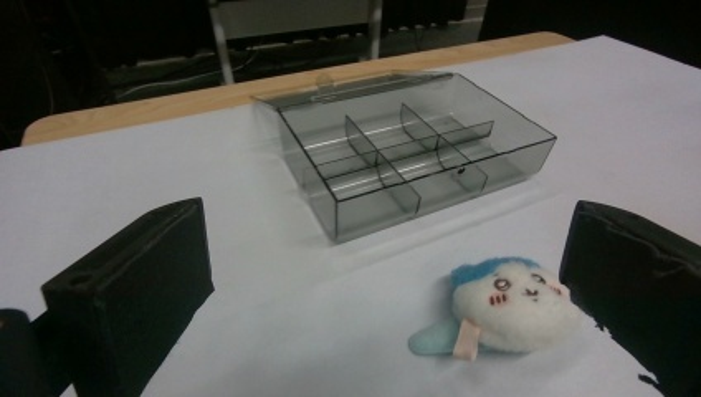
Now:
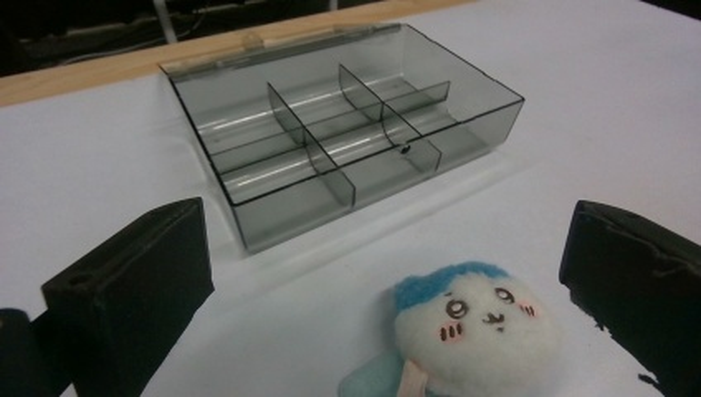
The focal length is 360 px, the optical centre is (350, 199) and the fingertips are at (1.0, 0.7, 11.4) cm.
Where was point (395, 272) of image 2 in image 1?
[450, 264]
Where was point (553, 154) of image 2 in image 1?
[580, 185]
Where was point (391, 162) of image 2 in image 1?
[448, 180]
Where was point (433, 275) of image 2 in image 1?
[483, 263]
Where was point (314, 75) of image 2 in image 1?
[380, 111]
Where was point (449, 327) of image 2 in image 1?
[496, 296]
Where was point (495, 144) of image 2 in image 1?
[530, 174]
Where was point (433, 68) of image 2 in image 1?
[479, 109]
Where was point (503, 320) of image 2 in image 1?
[537, 294]
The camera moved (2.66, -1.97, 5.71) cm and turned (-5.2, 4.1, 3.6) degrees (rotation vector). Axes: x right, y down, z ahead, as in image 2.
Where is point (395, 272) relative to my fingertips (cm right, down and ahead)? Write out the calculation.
Match in image 1: (450, 264)
Lens distortion: small
With the camera's turn undone = (450, 264) rotated by (5.2, -4.1, -3.6) degrees = (425, 225)
Shift in y = 225 − 272 = -47 px
Pixels from centre = 225 − 199 = 26 px
Depth = (focal length × move down − pixels from centre × move ahead) / shift = (360 × (-1.97) − 26 × 5.71) / (-47) = (-709.2 − 148.46) / (-47) = -857.66 / (-47) = 18.2 cm
Right of the camera = (x − centre x) × depth / focal length = (395 − 350) × 18.2 / 360 = 2.3 cm
Down from the camera = (y − centre y) × depth / focal length = (272 − 199) × 18.2 / 360 = 3.7 cm
Offset = (right, down, depth) − fingertips = (2.3, 3.7, 18.2) − (1.0, 0.7, 11.4) = (1.3, 3.0, 6.8) cm
Between the fingers? no
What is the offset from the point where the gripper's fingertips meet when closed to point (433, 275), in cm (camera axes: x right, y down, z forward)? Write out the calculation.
Match in image 1: (483, 263)
Lens distortion: small
With the camera's turn undone = (483, 263) rotated by (5.2, -4.1, -3.6) degrees = (456, 221)
Shift in y = 221 − 275 = -54 px
Pixels from centre = 221 − 199 = 22 px
Depth = (focal length × move down − pixels from centre × move ahead) / shift = (360 × (-1.97) − 22 × 5.71) / (-54) = (-709.2 − 125.62) / (-54) = -834.82 / (-54) = 15.5 cm
Right of the camera = (x − centre x) × depth / focal length = (433 − 350) × 15.5 / 360 = 3.6 cm
Down from the camera = (y − centre y) × depth / focal length = (275 − 199) × 15.5 / 360 = 3.3 cm
Offset = (right, down, depth) − fingertips = (3.6, 3.3, 15.5) − (1.0, 0.7, 11.4) = (2.6, 2.6, 4.1) cm
Between the fingers? no
